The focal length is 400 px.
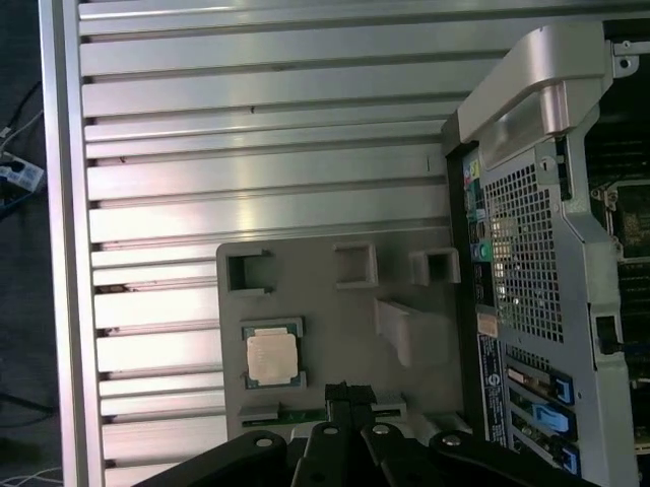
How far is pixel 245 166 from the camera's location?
37.6cm

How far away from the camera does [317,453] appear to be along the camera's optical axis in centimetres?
9.8

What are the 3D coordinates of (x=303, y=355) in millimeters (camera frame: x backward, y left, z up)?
(-363, 20, -97)

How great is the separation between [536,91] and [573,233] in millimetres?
84

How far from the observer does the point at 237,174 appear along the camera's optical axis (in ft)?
1.23

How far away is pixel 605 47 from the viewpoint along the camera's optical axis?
214 mm

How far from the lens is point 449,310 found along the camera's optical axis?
0.37 meters

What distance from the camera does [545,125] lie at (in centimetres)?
22.3

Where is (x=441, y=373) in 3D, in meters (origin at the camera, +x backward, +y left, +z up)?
(-0.365, -0.106, -0.115)

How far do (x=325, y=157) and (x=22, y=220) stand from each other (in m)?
1.20

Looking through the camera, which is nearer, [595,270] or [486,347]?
[595,270]

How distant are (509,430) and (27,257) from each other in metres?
1.33

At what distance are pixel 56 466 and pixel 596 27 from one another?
152.3cm

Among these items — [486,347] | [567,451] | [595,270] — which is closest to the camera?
[595,270]

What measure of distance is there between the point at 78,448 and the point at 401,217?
36.4 centimetres

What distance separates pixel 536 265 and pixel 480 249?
0.08 m

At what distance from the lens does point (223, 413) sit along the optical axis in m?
0.36

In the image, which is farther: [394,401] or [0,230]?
[0,230]

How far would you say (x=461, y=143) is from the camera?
32.8cm

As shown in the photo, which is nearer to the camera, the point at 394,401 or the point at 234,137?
the point at 394,401

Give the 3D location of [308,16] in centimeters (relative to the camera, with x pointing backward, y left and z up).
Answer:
(-38.4, 1.6, 22.3)

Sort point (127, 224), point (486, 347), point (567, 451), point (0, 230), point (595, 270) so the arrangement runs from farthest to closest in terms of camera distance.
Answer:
point (0, 230) > point (127, 224) > point (486, 347) > point (567, 451) > point (595, 270)

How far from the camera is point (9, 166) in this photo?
3.763 ft
